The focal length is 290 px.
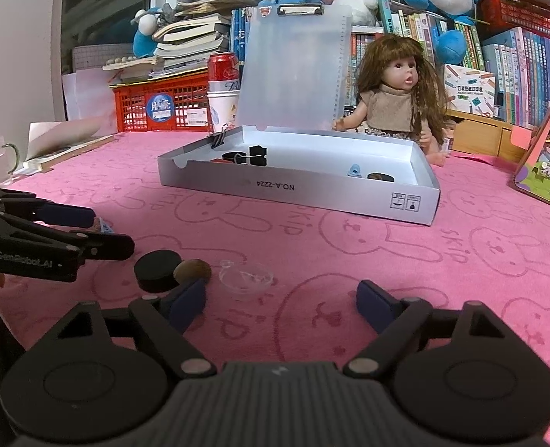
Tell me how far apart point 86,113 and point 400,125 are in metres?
0.78

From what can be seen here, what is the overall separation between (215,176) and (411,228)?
7.62 inches

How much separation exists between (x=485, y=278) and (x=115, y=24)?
1037 mm

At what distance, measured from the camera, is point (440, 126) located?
0.42m

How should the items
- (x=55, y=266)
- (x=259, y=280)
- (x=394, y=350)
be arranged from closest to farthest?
(x=394, y=350) → (x=55, y=266) → (x=259, y=280)

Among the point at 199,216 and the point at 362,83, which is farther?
the point at 362,83

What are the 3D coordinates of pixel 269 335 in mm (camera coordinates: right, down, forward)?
(-3, 57, 138)

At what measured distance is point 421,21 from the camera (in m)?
0.45

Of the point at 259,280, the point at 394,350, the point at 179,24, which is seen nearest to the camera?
the point at 394,350

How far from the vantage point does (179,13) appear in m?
0.58

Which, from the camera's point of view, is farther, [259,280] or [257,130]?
[257,130]

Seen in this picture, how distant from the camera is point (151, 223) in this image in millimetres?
239

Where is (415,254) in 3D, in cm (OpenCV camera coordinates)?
(10.6, 2.4, 19.8)

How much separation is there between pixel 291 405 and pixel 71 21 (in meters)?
0.93

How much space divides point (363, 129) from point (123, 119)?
0.67 meters

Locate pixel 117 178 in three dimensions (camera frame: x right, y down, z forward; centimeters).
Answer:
(-21.6, -6.0, 34.9)

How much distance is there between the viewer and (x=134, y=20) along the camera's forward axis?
0.56 m

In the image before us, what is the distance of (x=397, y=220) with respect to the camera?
0.789ft

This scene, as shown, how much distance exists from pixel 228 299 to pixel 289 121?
44.5 cm

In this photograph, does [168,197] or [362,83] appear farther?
[362,83]

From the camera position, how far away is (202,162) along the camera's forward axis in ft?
0.93

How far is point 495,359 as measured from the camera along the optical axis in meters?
0.05

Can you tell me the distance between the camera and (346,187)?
0.794 feet
